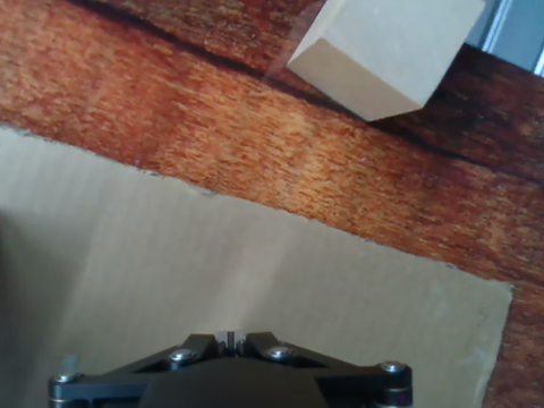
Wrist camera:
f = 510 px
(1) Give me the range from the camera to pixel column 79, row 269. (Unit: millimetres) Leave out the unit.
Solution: 258
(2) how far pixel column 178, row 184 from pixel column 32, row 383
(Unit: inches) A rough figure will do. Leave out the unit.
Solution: 5
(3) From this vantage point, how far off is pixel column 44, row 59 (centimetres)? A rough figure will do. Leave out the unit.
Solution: 25
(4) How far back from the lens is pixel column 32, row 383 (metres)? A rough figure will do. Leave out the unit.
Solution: 0.25
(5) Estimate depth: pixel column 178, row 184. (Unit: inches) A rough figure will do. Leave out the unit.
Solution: 11
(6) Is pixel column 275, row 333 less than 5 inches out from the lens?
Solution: no
